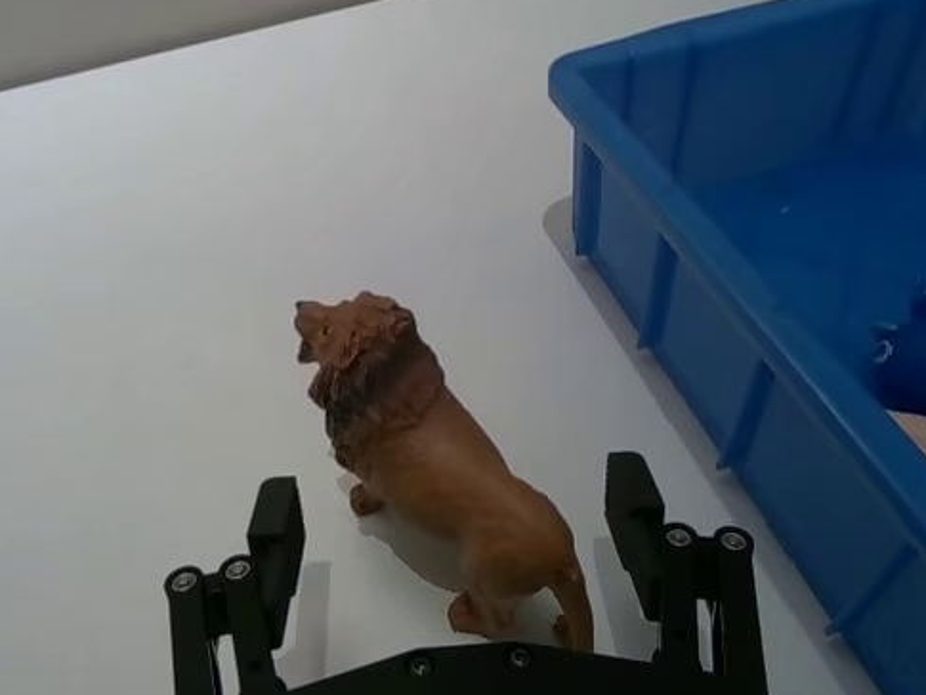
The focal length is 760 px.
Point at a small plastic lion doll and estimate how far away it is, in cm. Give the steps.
Position in the image: (426, 478)
Edge pixels: (301, 302), (522, 600)
Apparent size = sqrt((522 - 301)**2 + (600 - 302)**2) = 371 px
Real size ~ 7.9 cm
Depth = focal length * real size / apparent size = 760 * 7.9 / 371 = 16.2 cm
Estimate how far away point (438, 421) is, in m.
0.16
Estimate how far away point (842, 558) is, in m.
0.17
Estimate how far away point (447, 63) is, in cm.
37.4
